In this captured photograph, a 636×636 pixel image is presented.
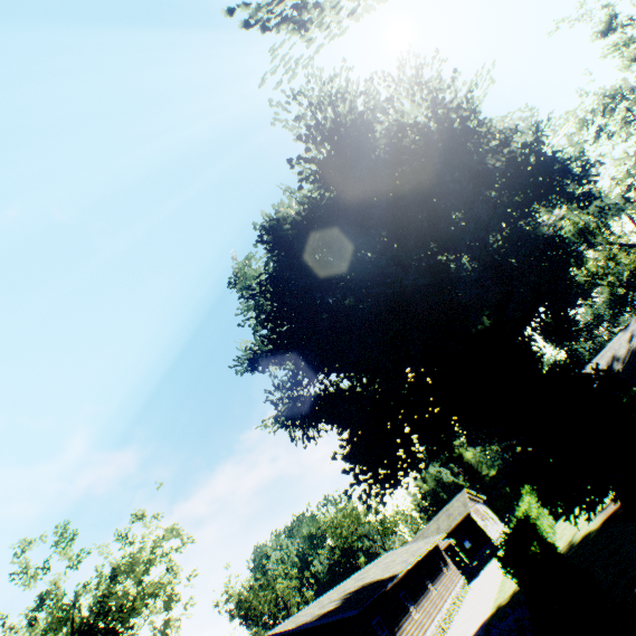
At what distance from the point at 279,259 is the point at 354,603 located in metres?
22.1

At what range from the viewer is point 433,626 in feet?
85.2

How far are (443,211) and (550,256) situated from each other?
13228mm

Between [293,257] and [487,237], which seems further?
[293,257]

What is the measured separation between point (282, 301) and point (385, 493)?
46.1ft

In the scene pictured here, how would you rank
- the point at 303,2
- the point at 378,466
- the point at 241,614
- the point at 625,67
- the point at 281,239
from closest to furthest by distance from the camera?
the point at 303,2 < the point at 281,239 < the point at 378,466 < the point at 625,67 < the point at 241,614

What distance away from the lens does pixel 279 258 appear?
26383 mm

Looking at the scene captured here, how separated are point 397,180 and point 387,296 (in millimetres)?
6947

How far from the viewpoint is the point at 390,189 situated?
62.7 ft

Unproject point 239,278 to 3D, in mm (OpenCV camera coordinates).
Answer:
(-6694, -3384, 30271)

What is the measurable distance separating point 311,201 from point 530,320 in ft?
52.5

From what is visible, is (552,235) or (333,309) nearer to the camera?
(333,309)

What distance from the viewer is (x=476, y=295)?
804 inches

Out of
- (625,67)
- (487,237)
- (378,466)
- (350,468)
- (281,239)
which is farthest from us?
(625,67)

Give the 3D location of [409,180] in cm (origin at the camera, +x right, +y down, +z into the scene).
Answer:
(461, -696, 1798)

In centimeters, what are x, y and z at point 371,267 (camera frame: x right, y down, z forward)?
(339, -323, 2273)

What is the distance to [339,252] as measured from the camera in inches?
808

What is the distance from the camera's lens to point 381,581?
24849 mm

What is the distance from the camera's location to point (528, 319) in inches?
917

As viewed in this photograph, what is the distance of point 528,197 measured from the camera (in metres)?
20.8

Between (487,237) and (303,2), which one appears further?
(487,237)

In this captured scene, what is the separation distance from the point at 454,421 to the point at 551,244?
15.4 meters

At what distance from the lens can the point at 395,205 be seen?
17.5m
